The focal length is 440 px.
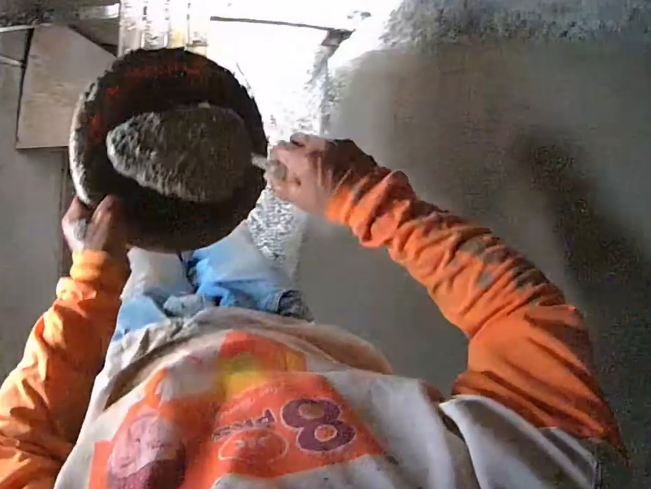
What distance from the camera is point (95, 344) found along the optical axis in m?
0.368

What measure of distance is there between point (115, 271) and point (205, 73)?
268 millimetres

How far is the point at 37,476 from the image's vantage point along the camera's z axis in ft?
0.793

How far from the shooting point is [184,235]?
47.5cm

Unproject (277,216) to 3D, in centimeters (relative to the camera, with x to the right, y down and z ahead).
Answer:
(-20.1, -11.7, 183.6)

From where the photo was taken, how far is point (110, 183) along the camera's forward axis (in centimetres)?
44.2

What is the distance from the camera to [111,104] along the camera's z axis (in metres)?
0.434

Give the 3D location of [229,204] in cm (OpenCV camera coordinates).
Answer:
(-10.6, -4.4, 47.9)

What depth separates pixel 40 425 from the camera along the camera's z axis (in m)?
0.293

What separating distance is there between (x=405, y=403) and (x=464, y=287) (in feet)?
0.512

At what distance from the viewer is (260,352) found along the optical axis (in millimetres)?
368

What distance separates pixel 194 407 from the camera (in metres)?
0.280

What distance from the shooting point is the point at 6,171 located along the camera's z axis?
123.4 centimetres

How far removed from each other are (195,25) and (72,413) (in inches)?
41.90

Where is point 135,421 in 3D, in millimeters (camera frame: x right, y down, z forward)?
(-124, 125, 264)
